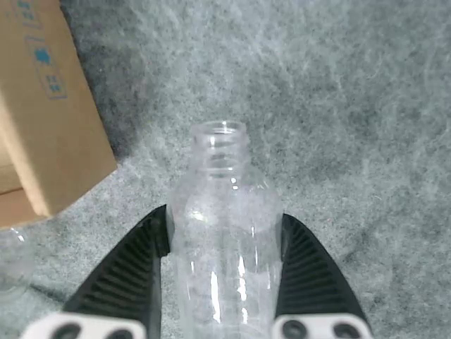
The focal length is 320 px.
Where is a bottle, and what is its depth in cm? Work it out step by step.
Position in the image: (224, 210)
Edges: (173, 229), (280, 229)
Apparent size = 280 - 173 = 107 px
Physical size ~ 4.2 cm
Depth = focal length * physical size / apparent size = 320 * 4.2 / 107 = 12.6 cm
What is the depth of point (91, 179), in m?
0.117
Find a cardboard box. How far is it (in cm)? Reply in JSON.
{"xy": [55, 150], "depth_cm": 10.1}
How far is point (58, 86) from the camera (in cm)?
11.0
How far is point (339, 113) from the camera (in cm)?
13.8
